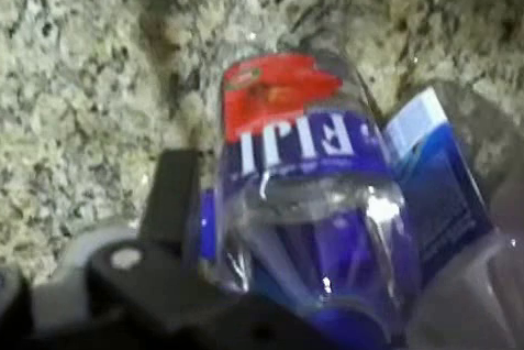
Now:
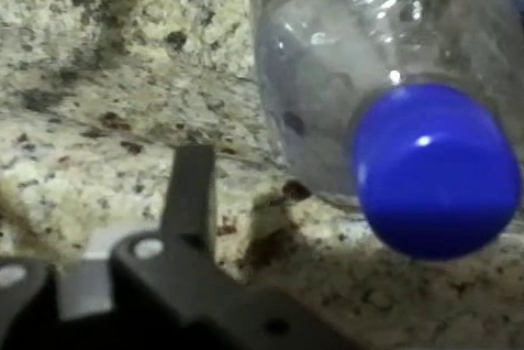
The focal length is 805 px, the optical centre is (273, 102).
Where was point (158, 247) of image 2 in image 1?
on the gripper
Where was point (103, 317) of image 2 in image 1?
on the gripper
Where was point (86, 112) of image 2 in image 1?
out of view
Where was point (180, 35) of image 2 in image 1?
hidden
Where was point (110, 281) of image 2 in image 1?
on the gripper
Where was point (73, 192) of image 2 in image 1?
out of view
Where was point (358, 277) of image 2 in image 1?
out of view
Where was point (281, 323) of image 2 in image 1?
on the gripper
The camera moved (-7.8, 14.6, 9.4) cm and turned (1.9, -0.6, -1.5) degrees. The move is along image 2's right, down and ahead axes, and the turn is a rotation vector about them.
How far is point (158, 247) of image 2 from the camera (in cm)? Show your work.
Same point in image 1: it moves with the camera, so can't triangulate
Depth ≈ 11.9 cm
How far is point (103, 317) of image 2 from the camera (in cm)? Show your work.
Same point in image 1: it moves with the camera, so can't triangulate
Depth ≈ 11.1 cm
